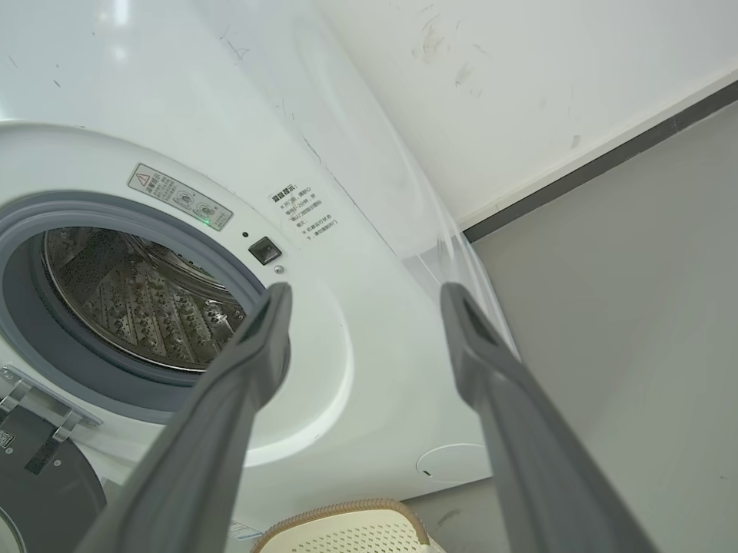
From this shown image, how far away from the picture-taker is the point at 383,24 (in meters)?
0.727

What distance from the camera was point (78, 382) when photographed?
1.568 feet

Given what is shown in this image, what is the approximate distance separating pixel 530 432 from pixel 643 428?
0.569 meters

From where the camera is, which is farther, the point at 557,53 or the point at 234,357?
the point at 557,53

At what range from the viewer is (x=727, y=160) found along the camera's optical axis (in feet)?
2.285

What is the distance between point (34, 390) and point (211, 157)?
0.452 m

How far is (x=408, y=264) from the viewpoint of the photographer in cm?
34.0

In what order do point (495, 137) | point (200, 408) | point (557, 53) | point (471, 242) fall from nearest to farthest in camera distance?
point (200, 408), point (557, 53), point (495, 137), point (471, 242)

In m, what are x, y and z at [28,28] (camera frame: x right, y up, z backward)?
(-0.219, 0.159, -0.224)

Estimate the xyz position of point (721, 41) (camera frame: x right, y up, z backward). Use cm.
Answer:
(69.3, 46.3, -71.5)

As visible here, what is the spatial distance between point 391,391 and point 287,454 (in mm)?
200

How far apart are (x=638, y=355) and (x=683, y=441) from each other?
0.134 meters

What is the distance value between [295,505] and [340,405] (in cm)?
28.9

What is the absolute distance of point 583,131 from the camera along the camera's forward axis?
83.0 centimetres

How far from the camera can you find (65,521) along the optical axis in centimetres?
47.3

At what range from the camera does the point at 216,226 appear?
1.079 ft

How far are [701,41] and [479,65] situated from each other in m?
0.433

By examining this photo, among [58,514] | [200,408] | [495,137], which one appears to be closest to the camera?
[200,408]

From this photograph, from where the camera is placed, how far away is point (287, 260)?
0.347 meters

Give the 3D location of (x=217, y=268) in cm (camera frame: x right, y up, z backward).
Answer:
(-14.3, 0.8, -35.3)

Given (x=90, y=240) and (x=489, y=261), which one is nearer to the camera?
(x=90, y=240)

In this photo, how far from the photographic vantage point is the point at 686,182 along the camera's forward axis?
0.723m

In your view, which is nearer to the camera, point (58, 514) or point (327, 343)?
point (327, 343)
